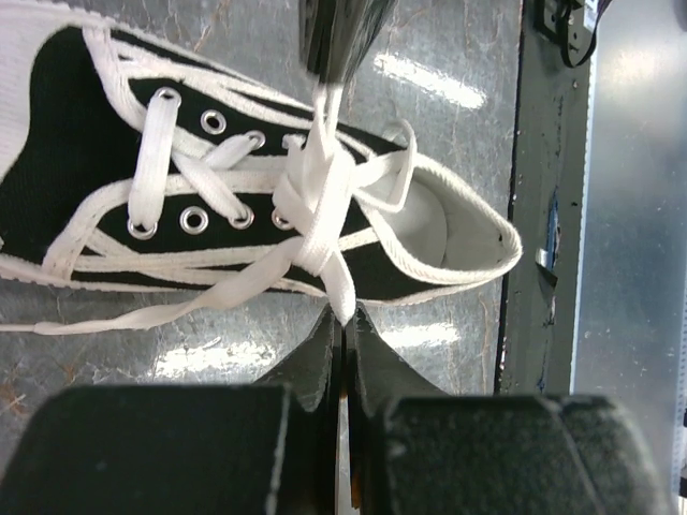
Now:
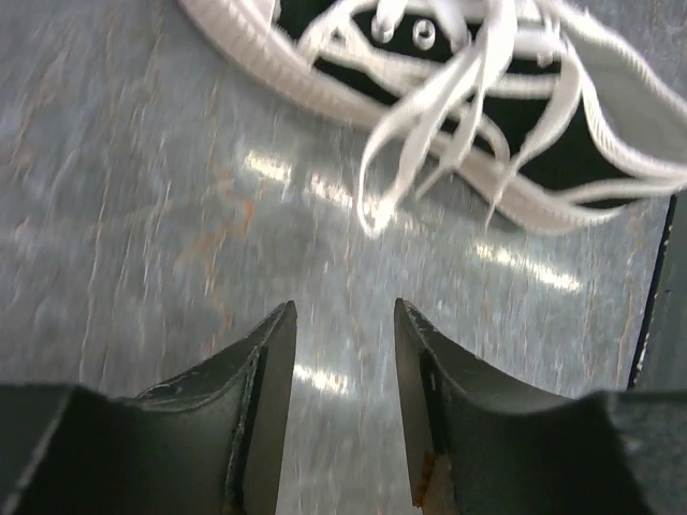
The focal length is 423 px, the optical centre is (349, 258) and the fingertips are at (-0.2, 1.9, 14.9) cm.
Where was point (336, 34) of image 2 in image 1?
[86, 252]
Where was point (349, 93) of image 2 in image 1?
[131, 287]
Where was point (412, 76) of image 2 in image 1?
[196, 268]
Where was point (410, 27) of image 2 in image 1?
[176, 218]
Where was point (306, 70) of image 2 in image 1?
[66, 282]
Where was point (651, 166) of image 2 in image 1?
[461, 277]
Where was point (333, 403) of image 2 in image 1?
out of view
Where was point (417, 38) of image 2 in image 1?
[186, 227]
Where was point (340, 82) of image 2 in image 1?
[114, 282]
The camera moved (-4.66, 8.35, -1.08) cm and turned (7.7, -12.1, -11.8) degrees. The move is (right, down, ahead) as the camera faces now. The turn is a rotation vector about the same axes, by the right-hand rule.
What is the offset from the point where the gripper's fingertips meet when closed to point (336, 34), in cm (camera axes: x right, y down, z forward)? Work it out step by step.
Same point in image 1: (86, 252)
Lens distortion: small
With the camera's turn undone = (86, 252) rotated by (-7.7, 12.1, 11.8) degrees = (197, 267)
Shift in y = 267 - 34 = 233 px
Pixels from centre = 267 - 258 = 9 px
Depth = (focal length · move down - pixels from centre · move ahead) / shift = (423 · 8.35 - 9 · (-1.08)) / 233 = (3532.05 - (-9.72)) / 233 = 3541.77 / 233 = 15.2 cm
Right of the camera = (x - centre x) · depth / focal length = (336 - 349) · 15.2 / 423 = -0.5 cm
Down from the camera = (y - centre y) · depth / focal length = (34 - 258) · 15.2 / 423 = -8.0 cm
Offset = (right, down, depth) - fingertips = (-0.5, -8.0, 15.2) - (-0.2, 1.9, 14.9) = (-0.3, -9.9, 0.3) cm
Is that point where the fingertips would close? no
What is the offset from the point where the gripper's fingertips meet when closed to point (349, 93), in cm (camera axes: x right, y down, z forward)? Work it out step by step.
Same point in image 1: (131, 287)
Lens distortion: small
With the camera's turn undone = (131, 287) rotated by (-7.7, 12.1, 11.8) degrees = (225, 306)
Shift in y = 306 - 93 = 213 px
Pixels from centre = 306 - 258 = 48 px
Depth = (focal length · move down - pixels from centre · move ahead) / shift = (423 · 8.35 - 48 · (-1.08)) / 213 = (3532.05 - (-51.84)) / 213 = 3583.89 / 213 = 16.8 cm
Right of the camera = (x - centre x) · depth / focal length = (349 - 349) · 16.8 / 423 = 0.0 cm
Down from the camera = (y - centre y) · depth / focal length = (93 - 258) · 16.8 / 423 = -6.6 cm
Offset = (right, down, depth) - fingertips = (0.0, -6.6, 16.8) - (-0.2, 1.9, 14.9) = (0.2, -8.5, 1.9) cm
Is that point where the fingertips would close? no
